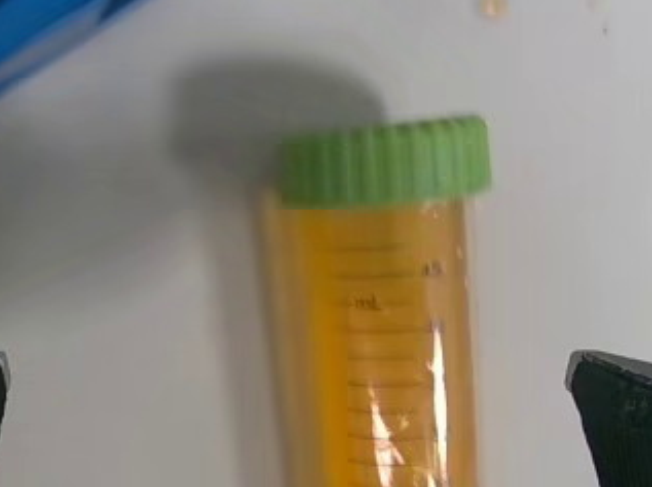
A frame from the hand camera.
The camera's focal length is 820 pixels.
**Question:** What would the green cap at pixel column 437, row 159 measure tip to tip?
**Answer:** Approximately 1.3 in

